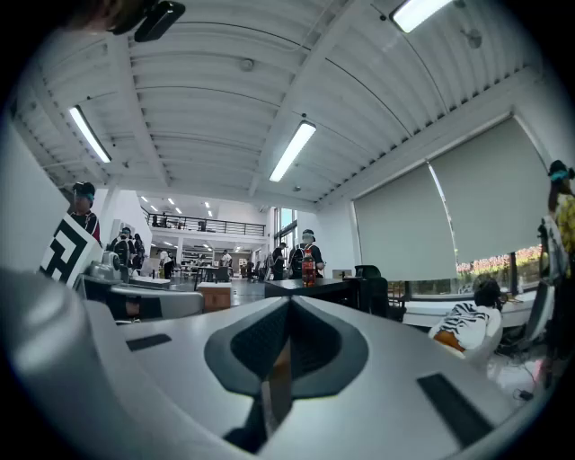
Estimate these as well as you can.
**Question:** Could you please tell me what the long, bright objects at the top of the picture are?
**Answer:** Ceiling lights

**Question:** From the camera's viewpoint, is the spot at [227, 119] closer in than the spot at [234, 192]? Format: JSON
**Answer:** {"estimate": true}

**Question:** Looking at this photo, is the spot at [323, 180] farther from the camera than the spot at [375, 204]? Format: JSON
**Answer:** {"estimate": true}

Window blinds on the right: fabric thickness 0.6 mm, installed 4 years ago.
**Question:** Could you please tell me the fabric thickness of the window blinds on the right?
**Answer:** The fabric thickness of the window blinds is 0.6 mm.

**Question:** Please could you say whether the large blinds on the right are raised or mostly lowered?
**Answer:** Mostly lowered

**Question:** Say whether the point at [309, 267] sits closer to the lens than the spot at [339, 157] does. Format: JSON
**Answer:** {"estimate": true}

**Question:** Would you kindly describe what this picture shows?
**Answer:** A wide fisheye view of a large, bright indoor workspace with a white ceiling, several people, desks and big windows with blinds, with grey and black gripper parts in the foreground.

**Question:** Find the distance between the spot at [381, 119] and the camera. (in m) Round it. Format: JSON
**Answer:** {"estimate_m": 1.3}

